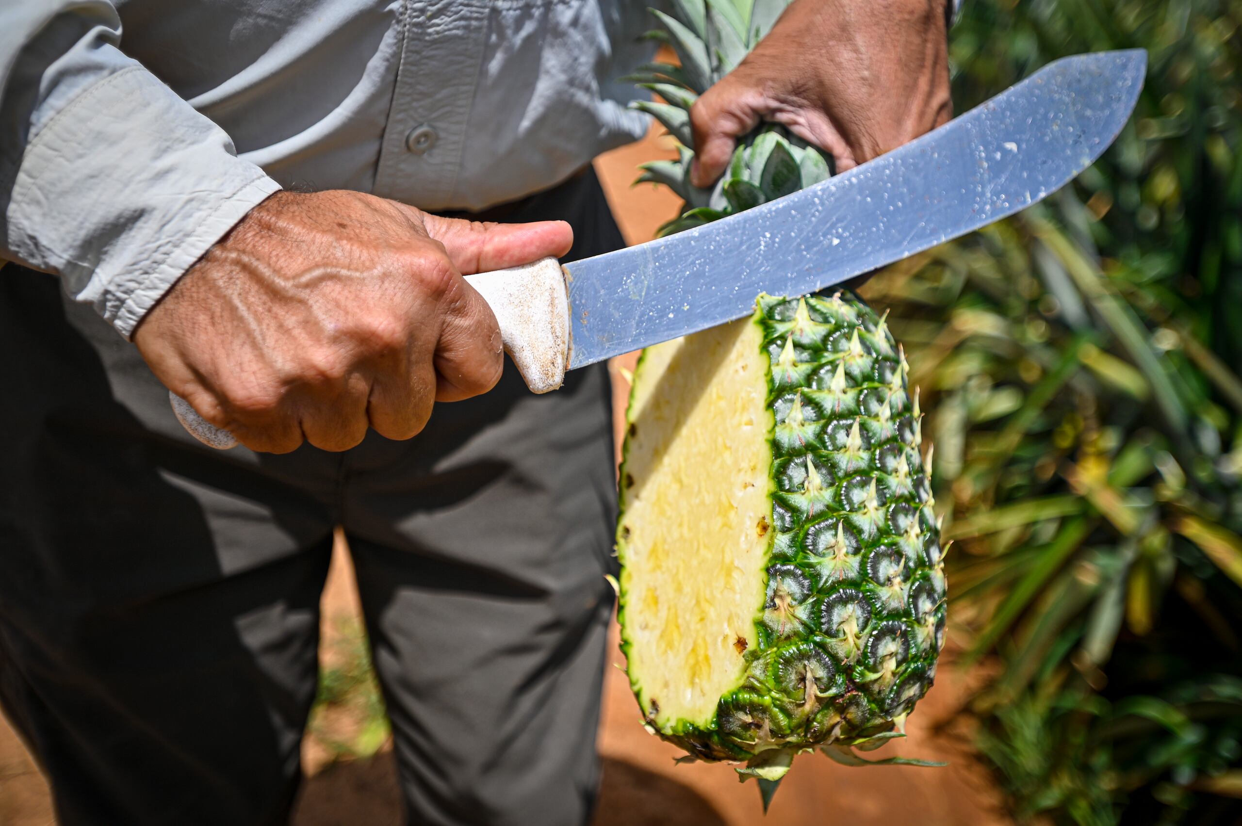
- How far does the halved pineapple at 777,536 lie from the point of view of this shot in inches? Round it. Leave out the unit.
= 16
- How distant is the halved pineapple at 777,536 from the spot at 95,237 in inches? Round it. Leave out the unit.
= 10
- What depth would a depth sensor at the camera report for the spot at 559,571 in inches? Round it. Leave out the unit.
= 23
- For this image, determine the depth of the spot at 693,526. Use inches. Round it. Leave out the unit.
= 18
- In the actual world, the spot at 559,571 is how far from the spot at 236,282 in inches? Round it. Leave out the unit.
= 11
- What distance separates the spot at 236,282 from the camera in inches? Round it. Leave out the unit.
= 14
